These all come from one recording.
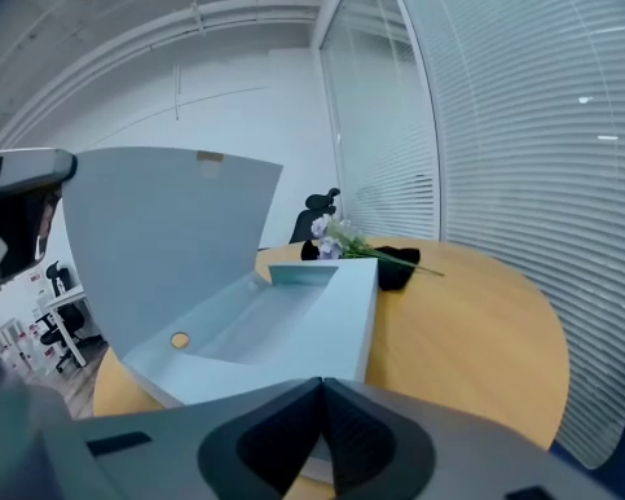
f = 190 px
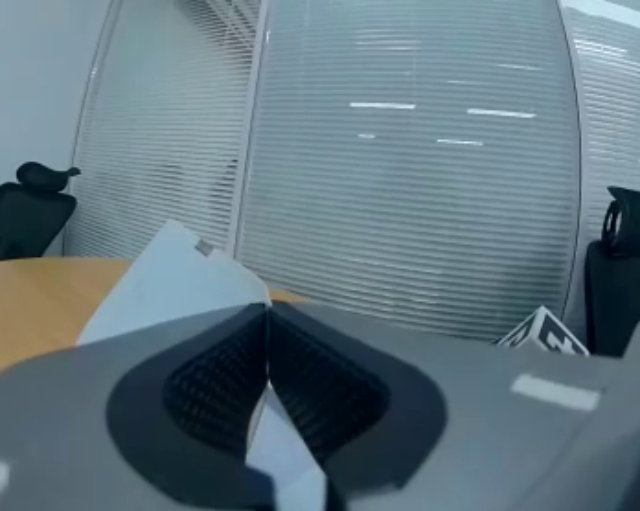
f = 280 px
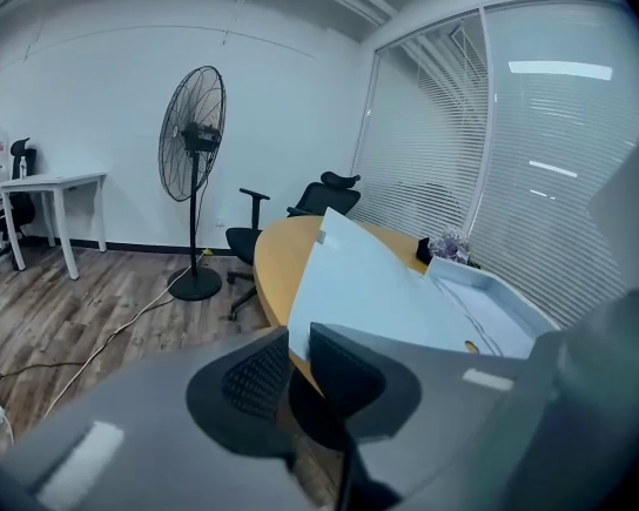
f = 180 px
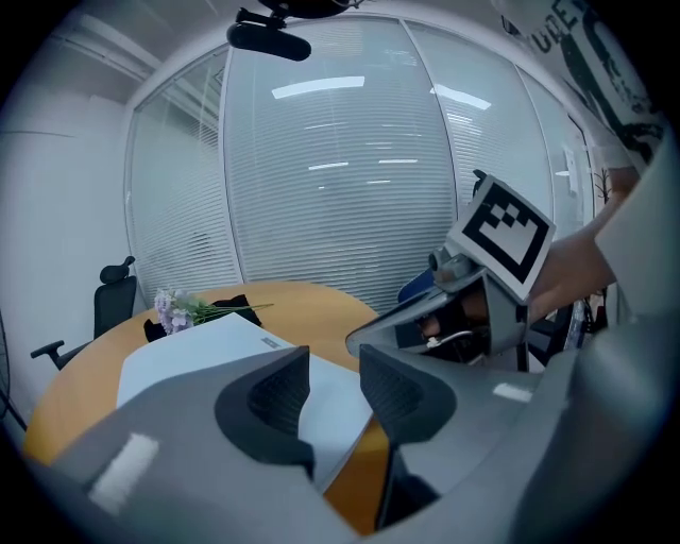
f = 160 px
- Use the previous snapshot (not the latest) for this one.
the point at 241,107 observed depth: 3.5 feet
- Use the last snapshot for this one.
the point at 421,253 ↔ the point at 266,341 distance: 2.4 feet
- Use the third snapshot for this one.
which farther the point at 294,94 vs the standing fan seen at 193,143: the point at 294,94
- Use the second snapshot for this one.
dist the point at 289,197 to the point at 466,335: 2.3 feet
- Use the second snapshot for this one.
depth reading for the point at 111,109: 3.2 feet
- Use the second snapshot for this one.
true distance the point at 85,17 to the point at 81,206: 3.9 feet
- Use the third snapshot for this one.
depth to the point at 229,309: 3.4 feet
